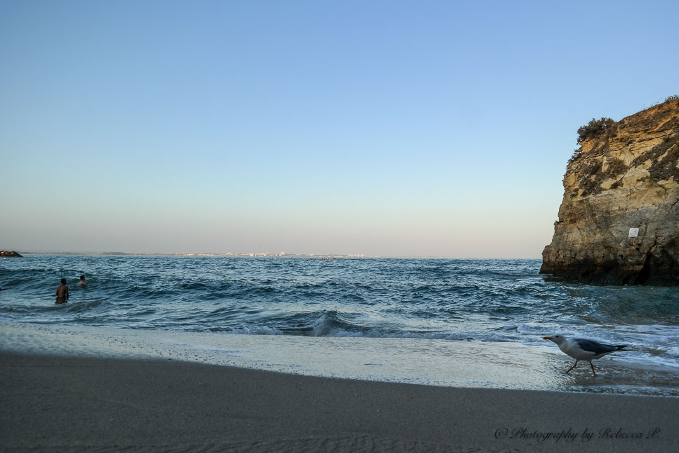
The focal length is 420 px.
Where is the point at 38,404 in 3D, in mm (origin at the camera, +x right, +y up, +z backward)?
(-2249, -1328, -3137)

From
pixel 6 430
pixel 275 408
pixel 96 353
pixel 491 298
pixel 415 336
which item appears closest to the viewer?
pixel 6 430

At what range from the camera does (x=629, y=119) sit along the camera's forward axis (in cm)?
2269

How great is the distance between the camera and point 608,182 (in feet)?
73.8

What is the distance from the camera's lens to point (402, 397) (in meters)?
3.82

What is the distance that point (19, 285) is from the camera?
18891mm

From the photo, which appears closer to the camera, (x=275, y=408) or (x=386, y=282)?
(x=275, y=408)

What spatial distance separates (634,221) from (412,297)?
12507 mm

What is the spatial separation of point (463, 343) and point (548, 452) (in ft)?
15.6

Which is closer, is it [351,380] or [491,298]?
[351,380]

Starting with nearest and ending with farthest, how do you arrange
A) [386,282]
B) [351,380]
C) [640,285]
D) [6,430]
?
[6,430]
[351,380]
[640,285]
[386,282]

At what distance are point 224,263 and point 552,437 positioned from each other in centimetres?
6063

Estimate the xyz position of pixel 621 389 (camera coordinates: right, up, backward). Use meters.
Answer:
(2.97, -1.71, -4.42)

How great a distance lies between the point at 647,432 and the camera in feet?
10.3

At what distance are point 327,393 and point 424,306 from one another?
33.1ft

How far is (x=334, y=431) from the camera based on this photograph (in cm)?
292

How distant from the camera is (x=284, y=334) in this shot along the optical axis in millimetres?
8508

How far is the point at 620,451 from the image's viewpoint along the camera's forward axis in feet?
9.22

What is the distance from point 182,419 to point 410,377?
2601mm

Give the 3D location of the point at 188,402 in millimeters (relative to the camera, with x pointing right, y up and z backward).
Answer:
(-1229, -1435, -3426)

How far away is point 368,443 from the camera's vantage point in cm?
272

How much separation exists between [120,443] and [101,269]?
37.5 meters
